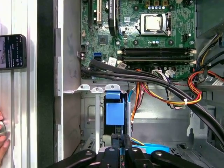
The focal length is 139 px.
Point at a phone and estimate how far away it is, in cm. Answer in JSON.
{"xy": [12, 50], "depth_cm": 31.7}
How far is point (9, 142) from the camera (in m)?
0.332
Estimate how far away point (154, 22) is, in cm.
28.9
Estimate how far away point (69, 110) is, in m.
0.244
